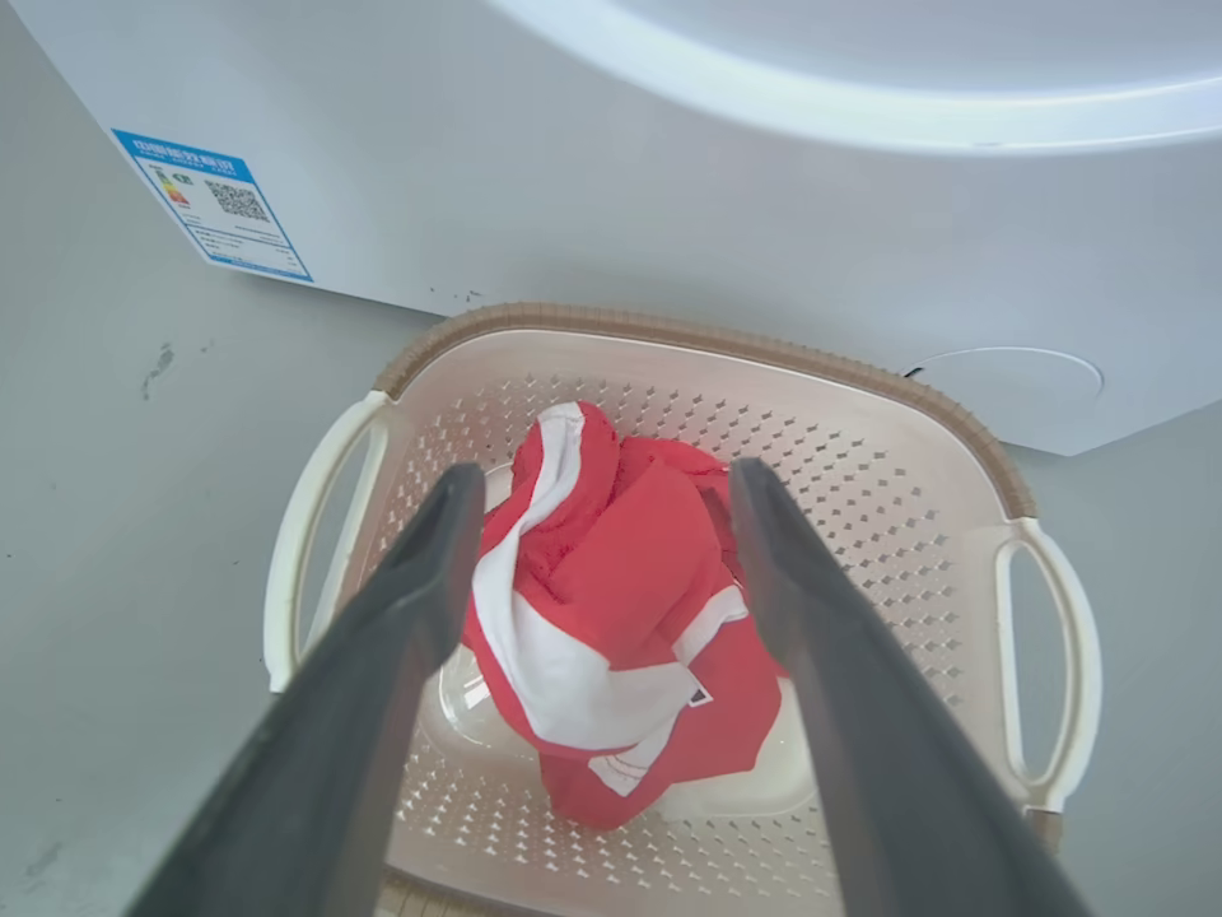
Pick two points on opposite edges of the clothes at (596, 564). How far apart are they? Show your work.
True size: about 18.7 cm
Opposite edges: (554, 406), (659, 796)
Size in the image = sqrt((659 - 554)^2 + (796 - 406)^2) = 404 px
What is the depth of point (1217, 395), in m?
0.331
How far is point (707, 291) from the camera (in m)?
0.331
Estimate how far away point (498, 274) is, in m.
0.352
